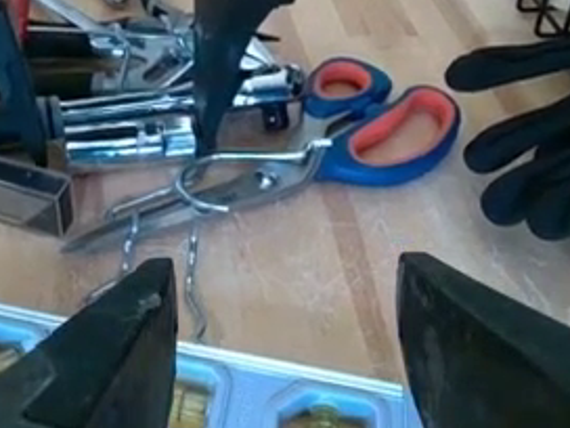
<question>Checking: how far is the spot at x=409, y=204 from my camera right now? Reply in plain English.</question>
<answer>Seen from the camera, the spot at x=409, y=204 lies at a depth of 308 mm.</answer>
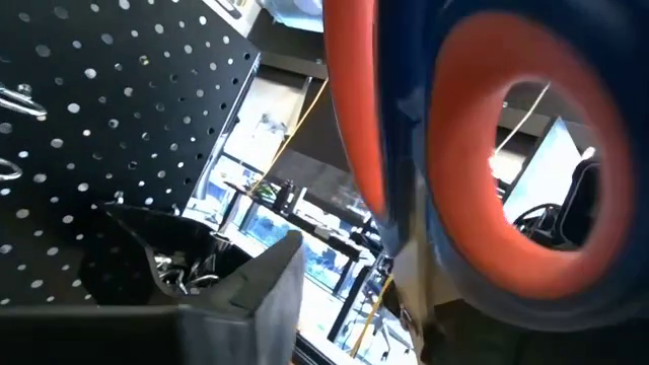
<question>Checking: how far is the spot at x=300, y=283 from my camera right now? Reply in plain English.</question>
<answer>Seen from the camera, the spot at x=300, y=283 lies at a depth of 90 mm.</answer>
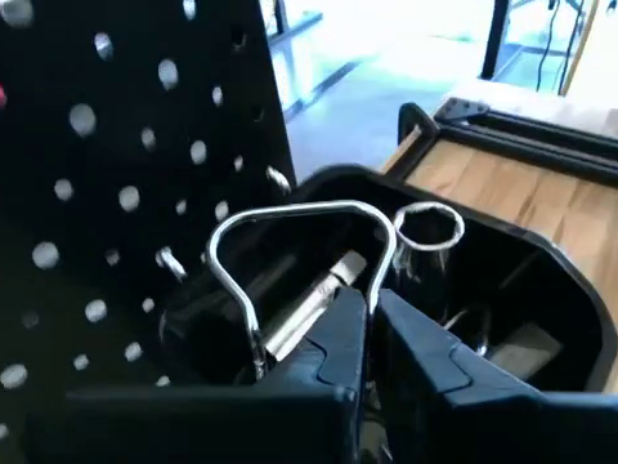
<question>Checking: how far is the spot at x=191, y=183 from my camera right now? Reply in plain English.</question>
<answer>Seen from the camera, the spot at x=191, y=183 lies at a depth of 133 mm.</answer>
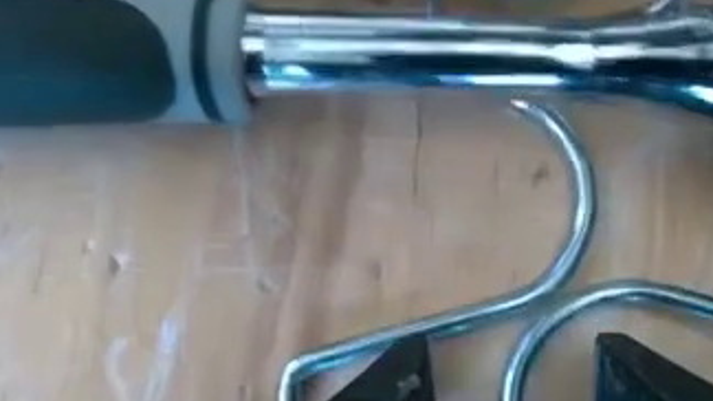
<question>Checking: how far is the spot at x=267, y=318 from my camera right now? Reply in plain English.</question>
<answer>Seen from the camera, the spot at x=267, y=318 lies at a depth of 110 mm.</answer>
